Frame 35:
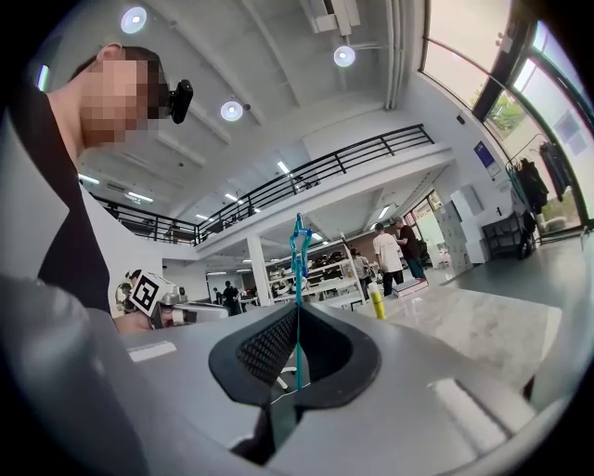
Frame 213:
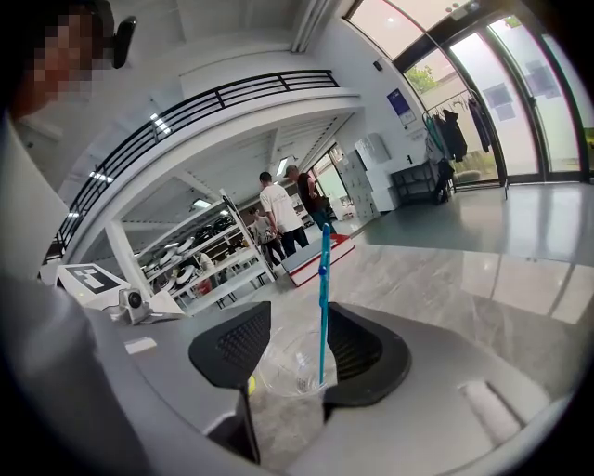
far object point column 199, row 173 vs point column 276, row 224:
Point column 199, row 173
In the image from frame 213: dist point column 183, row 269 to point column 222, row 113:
2.5 metres
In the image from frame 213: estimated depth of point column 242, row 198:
4.9 metres
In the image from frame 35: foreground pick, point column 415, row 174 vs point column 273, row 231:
Point column 415, row 174
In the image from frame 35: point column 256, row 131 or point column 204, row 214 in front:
Point column 256, row 131
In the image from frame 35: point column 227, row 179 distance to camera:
4.3 metres
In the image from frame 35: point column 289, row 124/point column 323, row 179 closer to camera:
Point column 323, row 179
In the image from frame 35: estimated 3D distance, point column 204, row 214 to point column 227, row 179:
4.1 metres
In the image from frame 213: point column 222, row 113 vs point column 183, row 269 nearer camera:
Point column 222, row 113
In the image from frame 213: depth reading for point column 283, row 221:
1.7 metres
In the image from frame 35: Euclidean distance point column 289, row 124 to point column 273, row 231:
3.4 metres
